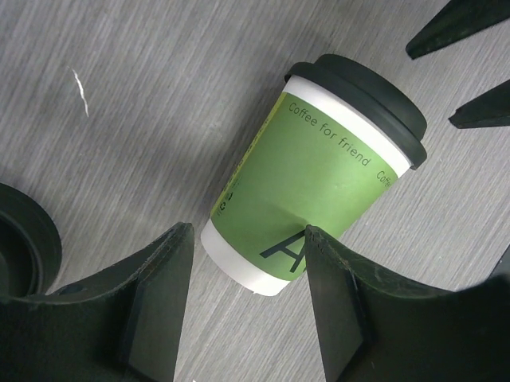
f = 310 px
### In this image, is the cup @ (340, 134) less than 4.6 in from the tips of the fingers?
yes

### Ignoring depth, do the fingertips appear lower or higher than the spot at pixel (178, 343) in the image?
In the image, the fingertips appear higher than the spot at pixel (178, 343).

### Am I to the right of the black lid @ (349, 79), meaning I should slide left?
no

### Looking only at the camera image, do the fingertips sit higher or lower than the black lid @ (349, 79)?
The fingertips are lower in the camera image.

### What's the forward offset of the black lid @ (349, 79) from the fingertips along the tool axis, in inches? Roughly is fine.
2 in ahead.

